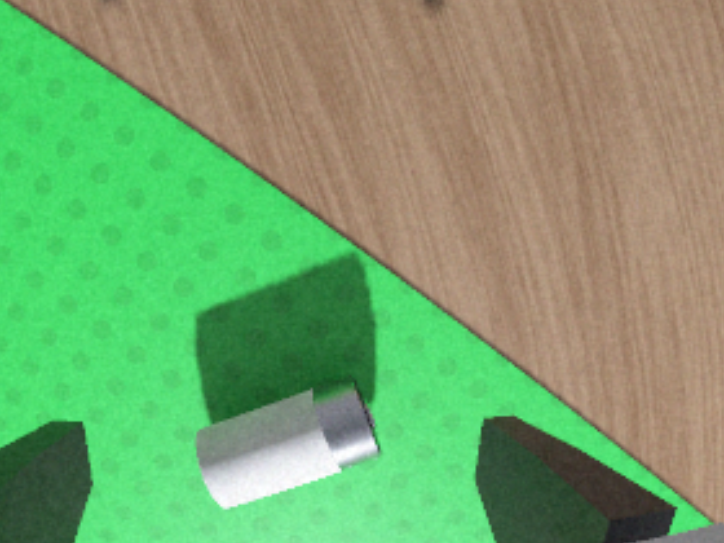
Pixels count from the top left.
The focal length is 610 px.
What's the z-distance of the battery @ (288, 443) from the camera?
16.3 centimeters
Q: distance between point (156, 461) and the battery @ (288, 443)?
5.5 centimeters
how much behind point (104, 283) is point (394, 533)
2.7 centimeters
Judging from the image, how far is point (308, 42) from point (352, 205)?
5.0 centimeters
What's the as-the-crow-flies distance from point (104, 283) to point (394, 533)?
13.0 centimeters
